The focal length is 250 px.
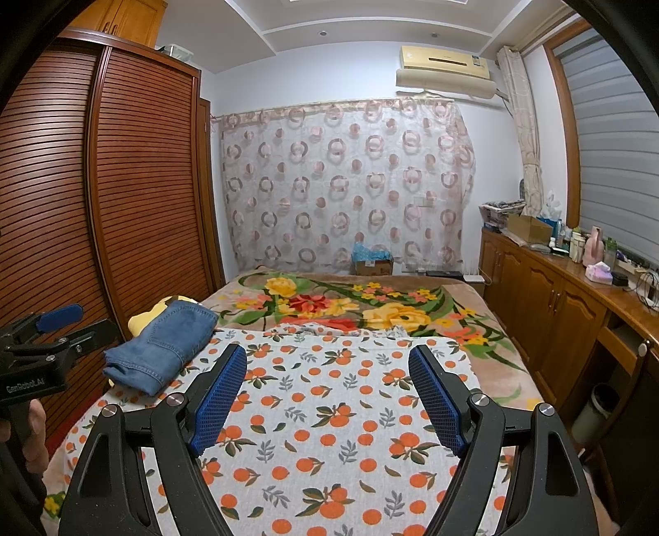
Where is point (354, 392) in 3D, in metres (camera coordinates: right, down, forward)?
(0.045, 0.178, 0.392)

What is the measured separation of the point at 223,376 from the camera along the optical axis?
0.314 ft

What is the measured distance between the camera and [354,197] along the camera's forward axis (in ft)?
6.722

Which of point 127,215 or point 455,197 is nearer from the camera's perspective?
point 127,215

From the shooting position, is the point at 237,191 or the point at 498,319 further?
the point at 237,191

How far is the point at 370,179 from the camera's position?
1.973 m

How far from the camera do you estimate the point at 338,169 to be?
1.977m

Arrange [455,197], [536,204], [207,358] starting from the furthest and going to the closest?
1. [455,197]
2. [536,204]
3. [207,358]

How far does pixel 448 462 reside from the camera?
9.68 inches

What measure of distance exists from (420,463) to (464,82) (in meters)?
2.358

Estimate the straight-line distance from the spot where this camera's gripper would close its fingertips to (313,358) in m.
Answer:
0.369

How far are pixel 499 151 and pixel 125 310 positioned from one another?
2767 millimetres

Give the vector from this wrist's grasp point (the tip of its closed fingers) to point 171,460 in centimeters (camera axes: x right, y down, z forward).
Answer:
(-4.6, 1.5, -7.8)

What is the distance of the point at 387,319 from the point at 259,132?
6.228 feet

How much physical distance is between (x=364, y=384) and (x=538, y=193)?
80.62 inches

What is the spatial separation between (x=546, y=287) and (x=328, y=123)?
1.992m

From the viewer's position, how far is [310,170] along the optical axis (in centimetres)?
201.0

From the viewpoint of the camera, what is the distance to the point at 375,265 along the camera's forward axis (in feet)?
6.459

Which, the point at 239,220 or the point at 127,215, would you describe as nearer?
the point at 127,215

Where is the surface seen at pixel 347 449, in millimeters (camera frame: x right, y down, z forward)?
(27, 221, 292)

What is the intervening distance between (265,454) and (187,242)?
3.931 feet

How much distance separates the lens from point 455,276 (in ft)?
6.612

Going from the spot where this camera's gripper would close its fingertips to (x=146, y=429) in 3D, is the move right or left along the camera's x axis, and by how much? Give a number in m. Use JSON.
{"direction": "left", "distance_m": 0.065}

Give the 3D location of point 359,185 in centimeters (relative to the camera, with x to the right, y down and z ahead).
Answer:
(27.3, -81.0, 200.6)

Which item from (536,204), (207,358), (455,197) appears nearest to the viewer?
(207,358)

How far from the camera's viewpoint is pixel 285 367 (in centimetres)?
45.7

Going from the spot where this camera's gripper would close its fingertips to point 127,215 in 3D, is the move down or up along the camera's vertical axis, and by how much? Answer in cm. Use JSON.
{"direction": "up", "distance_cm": 30.9}
